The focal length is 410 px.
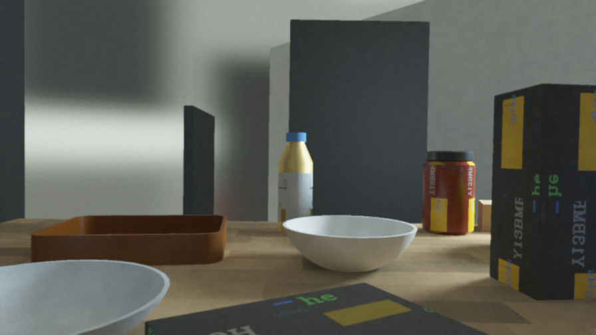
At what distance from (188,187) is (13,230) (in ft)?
3.02

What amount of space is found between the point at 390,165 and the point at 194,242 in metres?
1.25

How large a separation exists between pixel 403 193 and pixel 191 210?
0.79m

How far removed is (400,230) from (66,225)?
1.259 ft

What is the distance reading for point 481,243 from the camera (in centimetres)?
54.2

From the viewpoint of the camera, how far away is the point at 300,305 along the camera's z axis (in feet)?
0.73

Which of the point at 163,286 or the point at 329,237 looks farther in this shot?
the point at 329,237

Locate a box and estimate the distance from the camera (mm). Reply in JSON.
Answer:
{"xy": [545, 191], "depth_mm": 322}

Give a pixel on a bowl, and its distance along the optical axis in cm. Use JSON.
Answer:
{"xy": [349, 247], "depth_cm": 36.5}

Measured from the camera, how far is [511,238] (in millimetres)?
356

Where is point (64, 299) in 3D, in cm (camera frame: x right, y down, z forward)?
(-16.2, 9.2, 28.8)

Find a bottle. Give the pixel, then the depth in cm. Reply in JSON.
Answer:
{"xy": [295, 180], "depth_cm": 59.4}

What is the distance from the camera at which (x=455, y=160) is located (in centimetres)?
58.9

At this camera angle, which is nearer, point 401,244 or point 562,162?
point 562,162

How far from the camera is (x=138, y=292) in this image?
0.28 meters

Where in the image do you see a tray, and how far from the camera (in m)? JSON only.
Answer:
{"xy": [134, 244], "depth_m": 0.409}

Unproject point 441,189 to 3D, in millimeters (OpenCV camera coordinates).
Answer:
(205, 32, 593)

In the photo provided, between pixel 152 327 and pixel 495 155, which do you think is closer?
pixel 152 327

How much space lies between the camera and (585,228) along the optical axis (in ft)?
1.07

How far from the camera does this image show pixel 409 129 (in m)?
1.57

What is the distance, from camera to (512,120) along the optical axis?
1.171 ft
